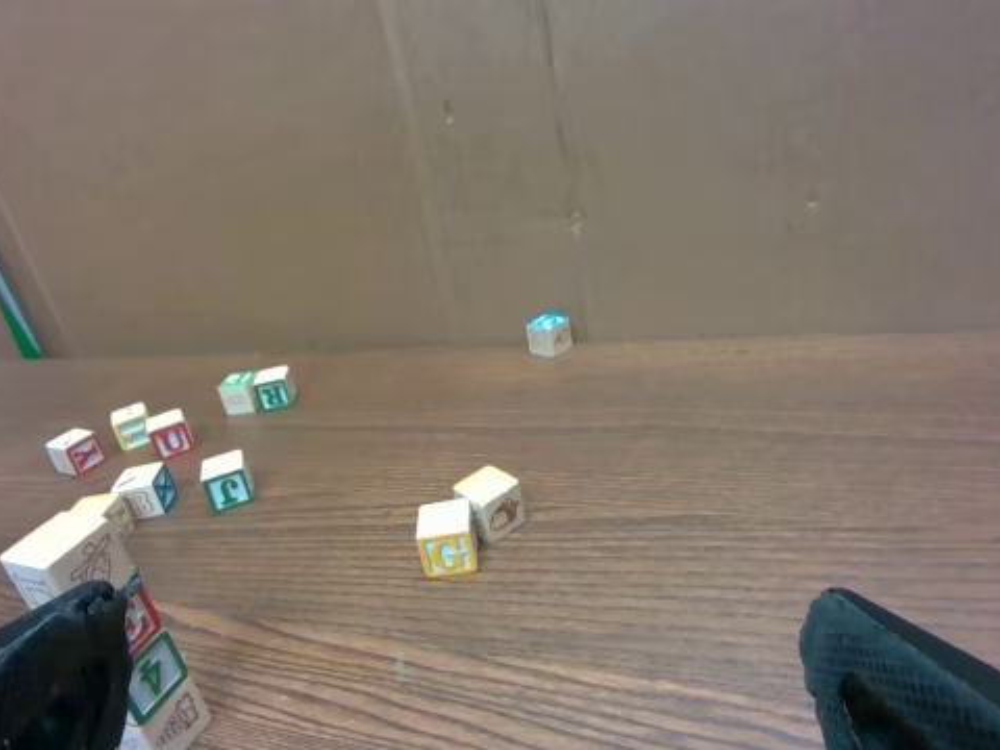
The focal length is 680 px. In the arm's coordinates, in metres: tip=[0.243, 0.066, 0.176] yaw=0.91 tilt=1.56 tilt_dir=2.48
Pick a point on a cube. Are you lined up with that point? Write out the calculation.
Cube: pixel (448, 548)
Spot straight below the gripper: below the image
Offset right in the image ≈ -0.050 m
Offset up in the image ≈ 0.227 m
Image right, in the arm's axes = (cos(yaw), sin(yaw)) = (cos(0.91), sin(0.91)) = (0.614, 0.790)
Image up, in the arm's axes = (-sin(yaw), cos(yaw)) = (-0.790, 0.614)
Move = offset right * image right + offset up * image up = -0.050 * (0.614, 0.790) + 0.227 * (-0.790, 0.614) = (-0.210, 0.100) m
Target = tip + move = (0.243, 0.066) + (-0.210, 0.100) = (0.033, 0.166) m
Length of the move = sqrt((-0.210)^2 + 0.100^2) = 0.233 m
Lined up (within 0.02 m)? 0.233 >= 0.02, so no
